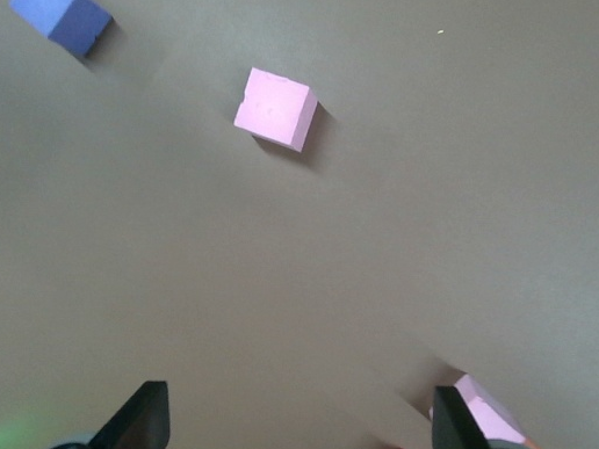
camera to the loose purple block at (58,8) distance pls
I need it in cm.

In camera coordinates, the loose purple block at (58,8) has a depth of 49.5 cm.

camera to the loose pink block at (276,109) distance pls
I need it in cm.

In camera coordinates, the loose pink block at (276,109) has a depth of 44.8 cm.

camera to the spot at (110,425) distance pls
I need it in cm.

In camera coordinates, the spot at (110,425) has a depth of 12.2 cm.

camera to the spot at (419,388) distance pls
I need it in cm.

In camera coordinates, the spot at (419,388) has a depth of 48.7 cm.

camera to the spot at (16,289) distance pls
I need it in cm.

In camera coordinates, the spot at (16,289) has a depth of 58.5 cm.

camera to the spot at (406,33) distance pls
I need it in cm.

In camera coordinates, the spot at (406,33) has a depth of 47.7 cm.

camera to the spot at (148,400) distance pls
I need it in cm.

The distance from the camera to the spot at (148,400) comes out to 13.6 cm.

What depth does the camera see the spot at (103,192) at? I need it in cm.

The picture puts the spot at (103,192) at a depth of 55.6 cm.

